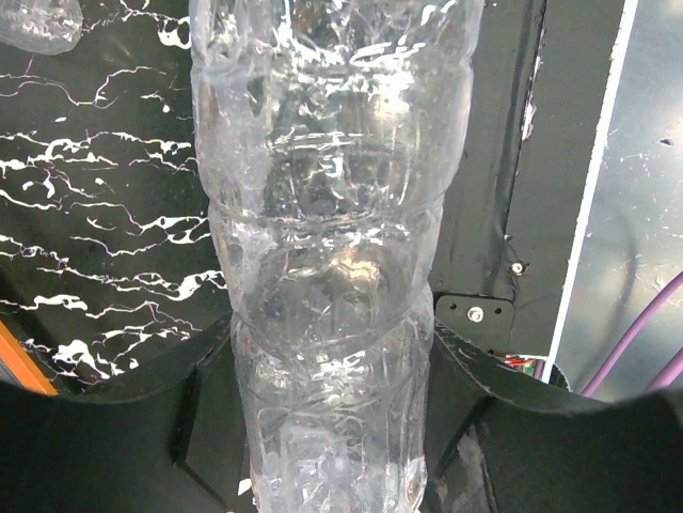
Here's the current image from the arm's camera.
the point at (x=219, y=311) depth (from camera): 0.393 m
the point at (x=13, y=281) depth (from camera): 0.396 m
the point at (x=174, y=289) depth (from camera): 0.389 m
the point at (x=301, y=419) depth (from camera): 0.100 m
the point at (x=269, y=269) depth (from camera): 0.092 m
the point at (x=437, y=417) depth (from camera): 0.105 m
